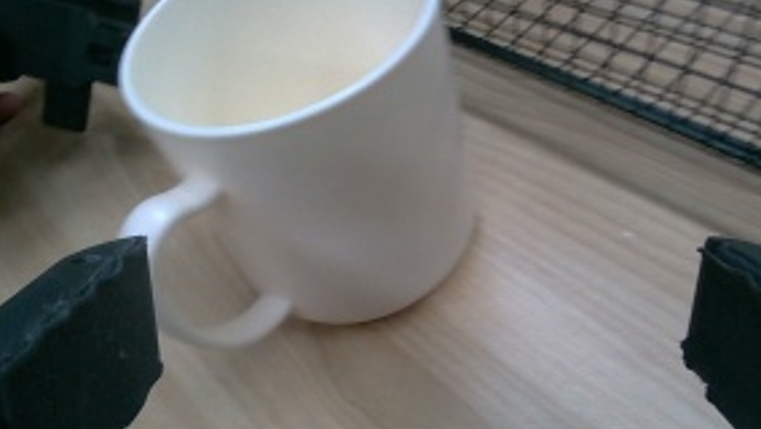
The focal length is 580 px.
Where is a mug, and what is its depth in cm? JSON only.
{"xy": [322, 130], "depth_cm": 12.6}
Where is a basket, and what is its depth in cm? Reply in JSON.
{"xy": [743, 22], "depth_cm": 22.7}
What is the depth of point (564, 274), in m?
0.18
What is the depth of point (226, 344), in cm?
16.4
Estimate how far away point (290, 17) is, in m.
0.18
